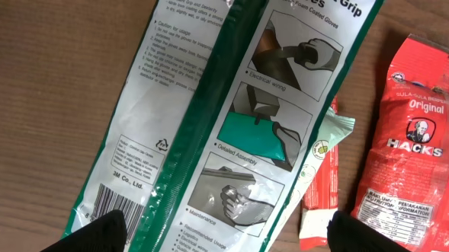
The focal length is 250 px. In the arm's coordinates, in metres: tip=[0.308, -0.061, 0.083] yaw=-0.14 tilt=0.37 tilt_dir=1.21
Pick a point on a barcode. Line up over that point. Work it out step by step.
Barcode: pixel (110, 201)
Spot straight below the gripper: (215, 184)
Gap right in the picture ≈ -0.069 m
Gap up in the picture ≈ -0.015 m
Picture right, in the arm's axes = (cos(yaw), sin(yaw)) = (cos(-0.14), sin(-0.14)) = (0.990, -0.140)
Picture up, in the arm's axes = (-sin(yaw), cos(yaw)) = (0.140, 0.990)
Move = gap right × picture right + gap up × picture up = -0.069 × (0.990, -0.140) + (-0.015) × (0.140, 0.990) = (-0.070, -0.005) m
New position = tip + move = (0.308, -0.061) + (-0.070, -0.005) = (0.238, -0.066) m
Distance to move = √((-0.070)² + (-0.005)²) = 0.070 m
Already lined up (within 0.02 m)? 0.070 ≥ 0.02, so no
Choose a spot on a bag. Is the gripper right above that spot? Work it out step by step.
Bag: pixel (200, 157)
Spot straight below the gripper: (215, 184)
Gap right in the picture ≈ -0.009 m
Gap up in the picture ≈ 0.017 m
Picture right, in the arm's axes = (cos(yaw), sin(yaw)) = (cos(-0.14), sin(-0.14)) = (0.990, -0.140)
Picture up, in the arm's axes = (-sin(yaw), cos(yaw)) = (0.140, 0.990)
Move = gap right × picture right + gap up × picture up = -0.009 × (0.990, -0.140) + 0.017 × (0.140, 0.990) = (-0.007, 0.018) m
New position = tip + move = (0.308, -0.061) + (-0.007, 0.018) = (0.301, -0.043) m
Distance to move = √((-0.007)² + 0.018²) = 0.019 m
Lined up (within 0.02 m)? 0.019 < 0.02, so yes
